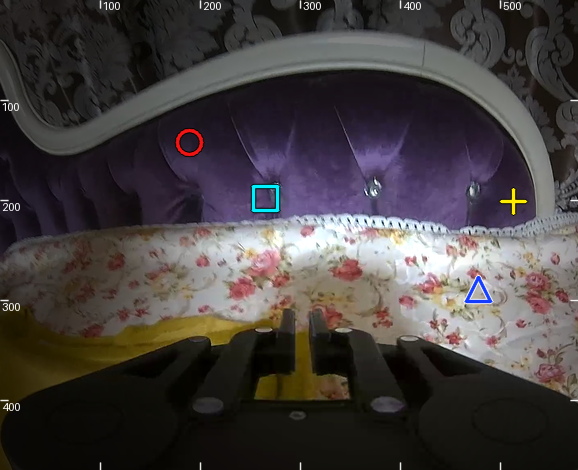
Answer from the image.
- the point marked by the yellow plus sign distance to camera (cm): 23.6
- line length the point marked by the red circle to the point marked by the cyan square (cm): 9.8
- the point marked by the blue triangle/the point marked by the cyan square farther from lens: point marked by the cyan square
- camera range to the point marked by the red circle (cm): 28.7
